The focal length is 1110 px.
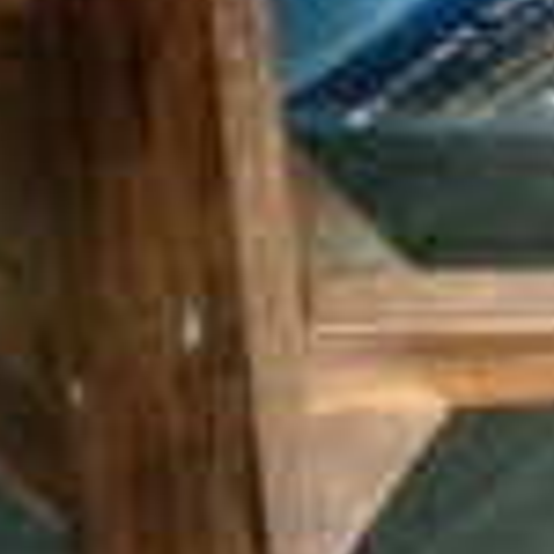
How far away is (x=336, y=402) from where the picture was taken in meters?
0.364

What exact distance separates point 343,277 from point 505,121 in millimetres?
239

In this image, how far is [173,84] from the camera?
24.3cm

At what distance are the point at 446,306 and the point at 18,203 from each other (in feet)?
0.575

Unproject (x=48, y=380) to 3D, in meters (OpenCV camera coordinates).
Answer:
(-0.072, 0.032, 0.348)

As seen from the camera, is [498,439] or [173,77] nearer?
[173,77]

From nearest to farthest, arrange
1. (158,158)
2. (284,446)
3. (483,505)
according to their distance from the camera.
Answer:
(284,446)
(158,158)
(483,505)

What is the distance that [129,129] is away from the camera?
27.5cm

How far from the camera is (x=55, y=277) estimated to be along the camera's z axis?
349 mm

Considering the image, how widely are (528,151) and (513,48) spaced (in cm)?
26.3

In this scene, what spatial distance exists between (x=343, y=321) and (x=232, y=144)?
0.132 ft

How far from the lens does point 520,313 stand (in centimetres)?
23.7

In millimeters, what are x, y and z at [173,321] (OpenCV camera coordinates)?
(-23, 10, 246)

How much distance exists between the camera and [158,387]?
255 mm

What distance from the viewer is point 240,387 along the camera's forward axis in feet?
0.691

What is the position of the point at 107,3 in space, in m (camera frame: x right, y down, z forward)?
(-0.043, -0.069, 0.290)

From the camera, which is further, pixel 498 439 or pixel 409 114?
pixel 498 439

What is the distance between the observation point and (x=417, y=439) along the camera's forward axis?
1.307 ft

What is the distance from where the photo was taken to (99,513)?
0.997 ft

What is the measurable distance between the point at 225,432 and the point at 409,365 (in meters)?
0.080

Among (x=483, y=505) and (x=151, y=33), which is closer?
(x=151, y=33)

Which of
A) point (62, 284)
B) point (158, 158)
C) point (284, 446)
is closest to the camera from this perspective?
point (284, 446)

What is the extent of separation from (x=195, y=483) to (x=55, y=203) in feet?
0.467
